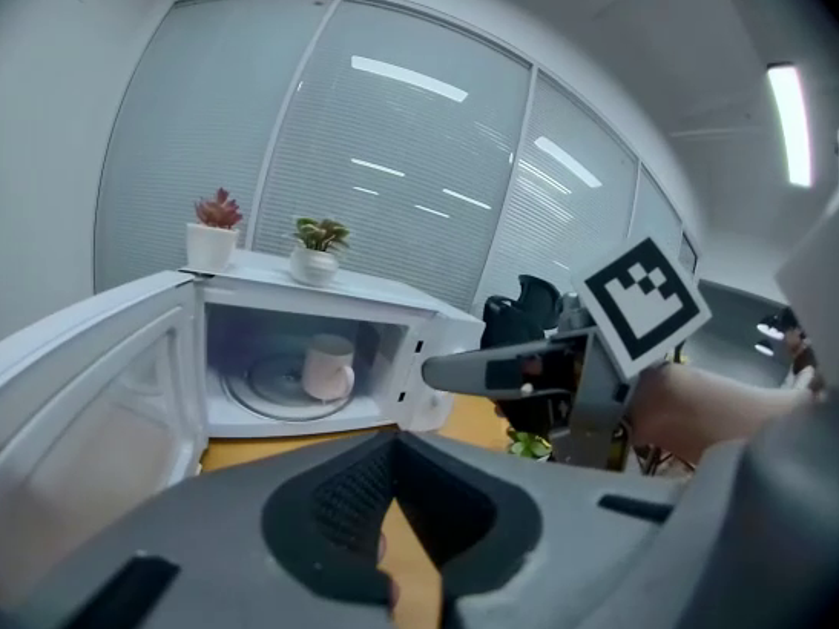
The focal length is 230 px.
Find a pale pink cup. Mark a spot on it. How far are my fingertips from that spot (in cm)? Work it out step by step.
Where the fingertips would meet: pixel (413, 422), depth ~ 11.0 cm
Pale pink cup: pixel (327, 368), depth ~ 35.4 cm
Forward = object depth - fingertip depth = 35.4 - 11.0 = 24.4 cm
Right of the fingertips ~ -11.9 cm
Down from the fingertips ~ 3.1 cm
Total distance = sqrt(forward**2 + right**2 + down**2) = sqrt(24.4**2 + (-11.9)**2 + 3.1**2) = 27.3 cm
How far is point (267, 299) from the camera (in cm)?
24.5
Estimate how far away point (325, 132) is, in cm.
80.3
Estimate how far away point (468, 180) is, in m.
0.960
